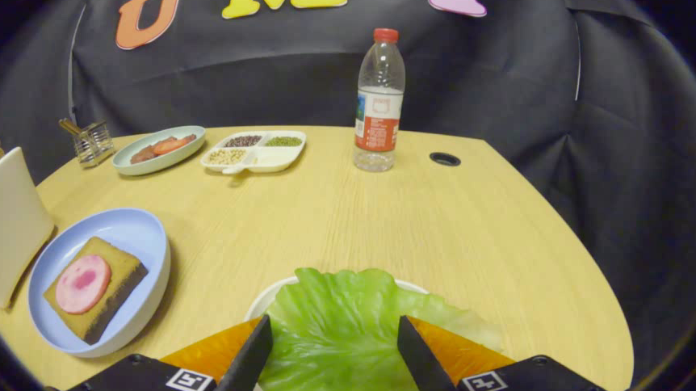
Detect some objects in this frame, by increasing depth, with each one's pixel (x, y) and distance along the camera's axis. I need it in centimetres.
1. clear plastic bottle: [381, 83]; 29.1 cm
2. white divided tray: [255, 157]; 38.2 cm

